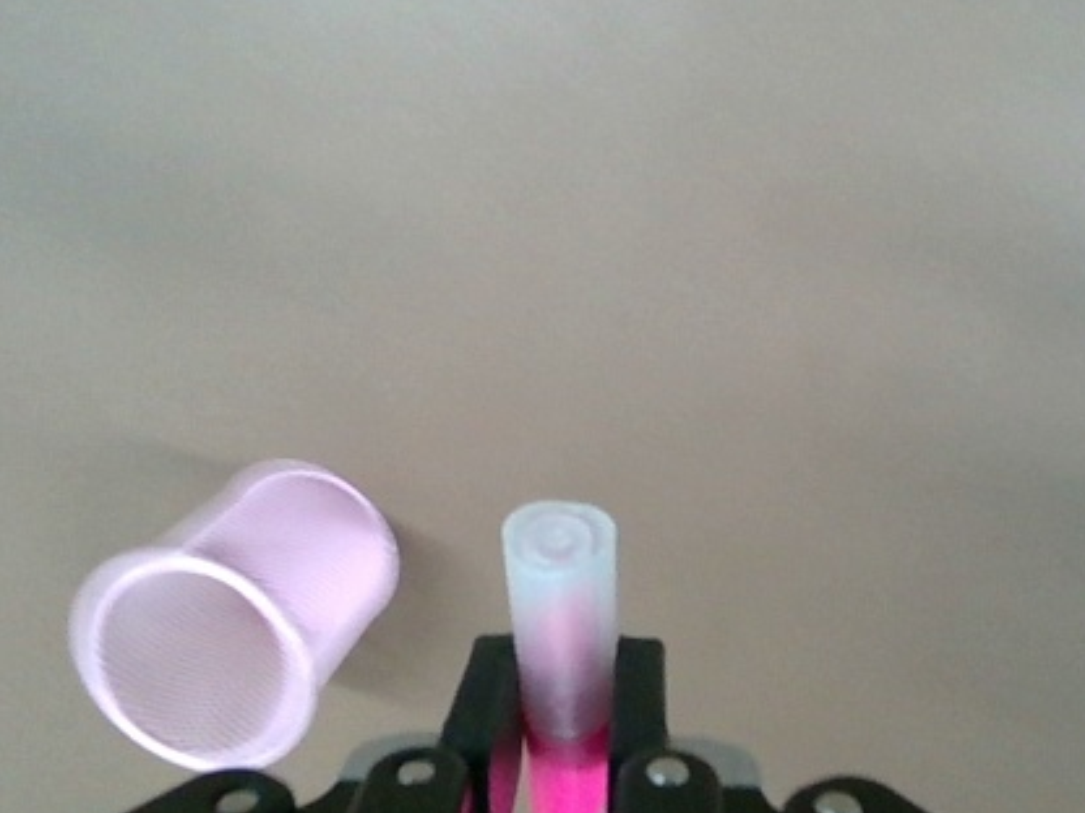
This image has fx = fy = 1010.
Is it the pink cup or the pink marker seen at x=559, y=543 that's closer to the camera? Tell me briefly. The pink marker, by the look of it.
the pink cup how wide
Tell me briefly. 8.4 cm
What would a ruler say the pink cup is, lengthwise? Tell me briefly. 12.9 cm, roughly.
